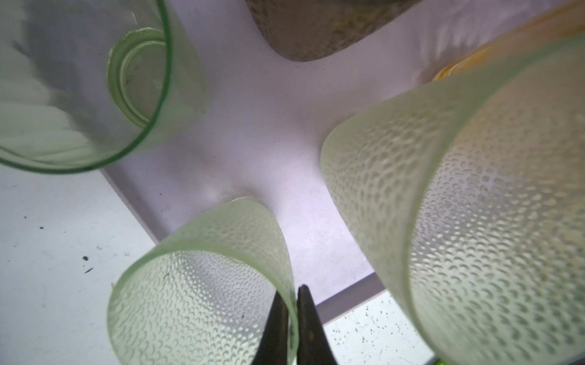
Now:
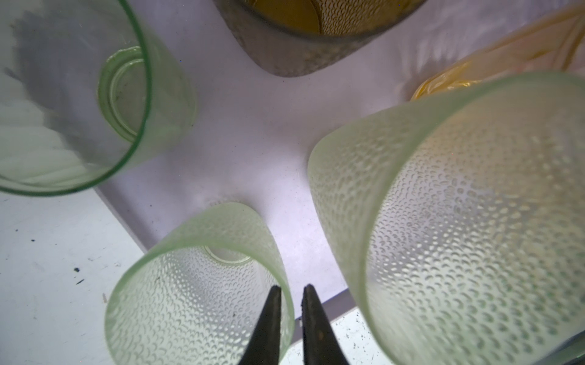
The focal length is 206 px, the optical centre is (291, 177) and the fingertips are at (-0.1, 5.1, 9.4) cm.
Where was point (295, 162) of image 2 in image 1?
[307, 151]
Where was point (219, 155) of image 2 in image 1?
[230, 143]
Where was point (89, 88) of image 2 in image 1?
[99, 69]
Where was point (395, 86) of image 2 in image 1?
[413, 74]
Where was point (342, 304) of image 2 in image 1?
[353, 297]
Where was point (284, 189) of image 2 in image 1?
[295, 179]
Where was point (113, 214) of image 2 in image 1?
[122, 201]
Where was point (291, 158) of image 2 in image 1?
[303, 147]
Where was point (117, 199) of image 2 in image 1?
[126, 186]
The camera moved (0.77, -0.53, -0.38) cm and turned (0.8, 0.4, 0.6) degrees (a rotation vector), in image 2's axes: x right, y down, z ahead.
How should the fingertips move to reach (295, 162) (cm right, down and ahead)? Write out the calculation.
Same point in image 1: (307, 151)
Lens distortion: small
Without the rotation = (307, 151) rotated by (-0.8, -0.4, -0.6) degrees = (305, 154)
Shift in x = 305 - 295 = 10 px
Pixels from centre = 305 - 291 = 14 px
Depth = (focal length · move right - pixels from centre · move ahead) / shift = (206 · 0.77 - 14 · (-0.38)) / 10 = (158.62 - (-5.32)) / 10 = 163.94 / 10 = 16.4 cm
Right of the camera = (x - centre x) · depth / focal length = (295 - 291) · 16.4 / 206 = 0.3 cm
Down from the camera = (y - centre y) · depth / focal length = (162 - 177) · 16.4 / 206 = -1.2 cm
From the fingertips = (right, down, depth) - fingertips = (0.3, -1.2, 16.4) - (-0.1, 5.1, 9.4) = (0.4, -6.3, 7.0) cm
Between the fingers? no
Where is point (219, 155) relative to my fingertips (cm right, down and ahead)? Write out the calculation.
Same point in image 1: (230, 143)
Lens distortion: small
Without the rotation = (230, 143) rotated by (-0.8, -0.4, -0.6) degrees = (228, 147)
Shift in x = 228 - 219 = 9 px, too small to triangulate
Estimated depth ≈ 14.6 cm
Right of the camera = (x - centre x) · depth / focal length = (219 - 291) · 14.6 / 206 = -5.1 cm
Down from the camera = (y - centre y) · depth / focal length = (155 - 177) · 14.6 / 206 = -1.6 cm
From the fingertips = (right, down, depth) - fingertips = (-5.1, -1.6, 14.6) - (-0.1, 5.1, 9.4) = (-5.0, -6.7, 5.2) cm
Between the fingers? no
